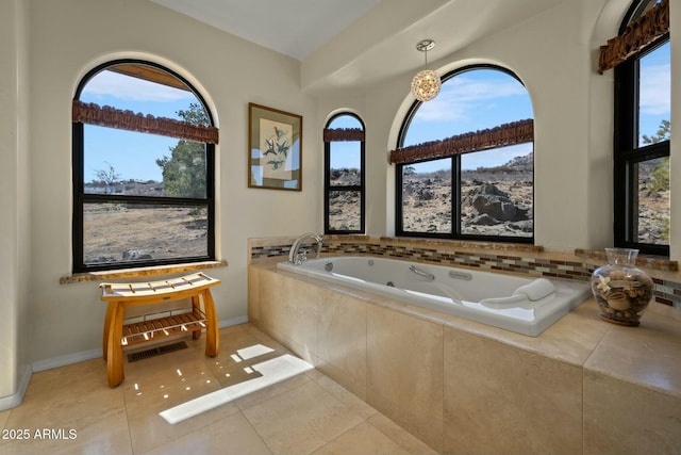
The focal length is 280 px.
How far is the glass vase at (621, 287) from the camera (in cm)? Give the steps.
Opposite edges: (621, 248), (621, 325)
True size ≈ 33.1 cm
Size in the image = 325 - 248 = 77 px
Depth = focal length * true size / size in the image = 280 * 33.1 / 77 = 120.4 cm
